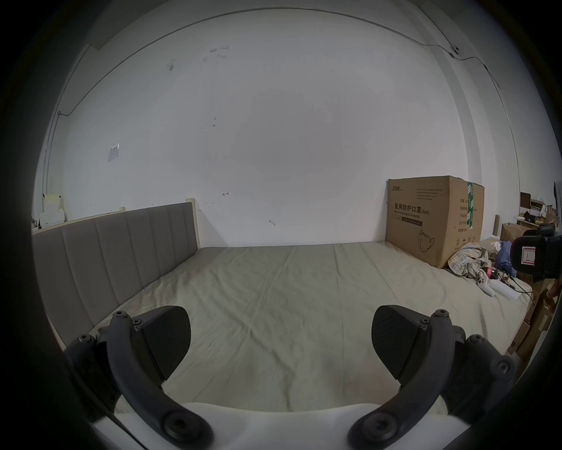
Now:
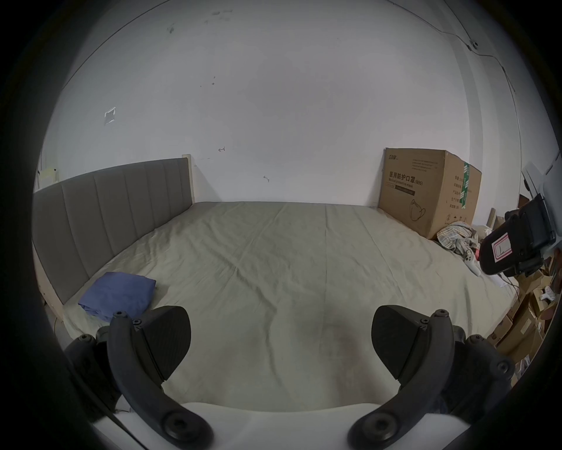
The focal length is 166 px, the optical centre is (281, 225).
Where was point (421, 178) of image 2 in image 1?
[427, 207]
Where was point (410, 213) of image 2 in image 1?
[419, 244]
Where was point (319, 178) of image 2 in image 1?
[325, 218]
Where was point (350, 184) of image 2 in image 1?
[356, 221]
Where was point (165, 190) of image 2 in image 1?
[170, 237]
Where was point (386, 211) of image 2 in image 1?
[395, 244]
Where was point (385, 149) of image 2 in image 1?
[388, 181]
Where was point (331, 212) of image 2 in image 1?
[340, 254]
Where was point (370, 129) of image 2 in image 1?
[371, 162]
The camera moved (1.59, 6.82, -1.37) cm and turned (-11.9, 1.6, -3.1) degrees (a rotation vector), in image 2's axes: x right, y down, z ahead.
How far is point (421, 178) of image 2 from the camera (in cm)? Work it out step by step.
Match in image 1: (427, 207)
Lens distortion: too large to triangulate
Depth ≈ 71.3 cm
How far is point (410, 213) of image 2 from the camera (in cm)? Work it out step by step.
Match in image 1: (419, 244)
Lens distortion: too large to triangulate
Depth ≈ 82.7 cm
